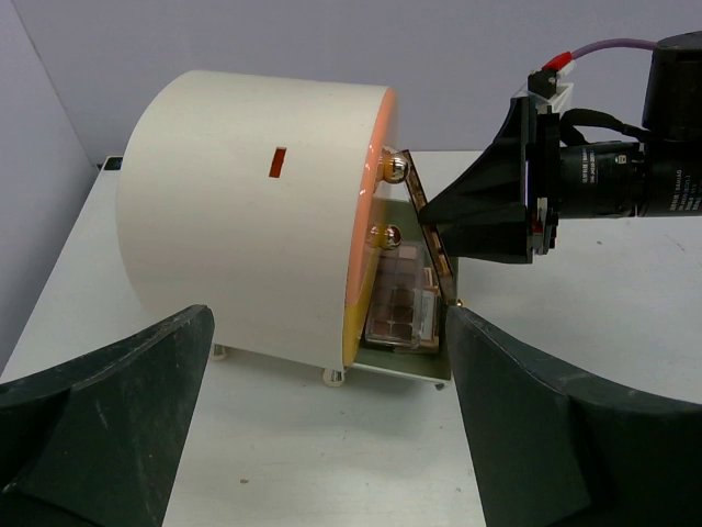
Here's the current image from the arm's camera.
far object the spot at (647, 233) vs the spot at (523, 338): the spot at (647, 233)
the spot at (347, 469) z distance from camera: 38.0cm
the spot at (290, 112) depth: 29.4cm
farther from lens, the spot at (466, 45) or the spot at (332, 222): the spot at (466, 45)
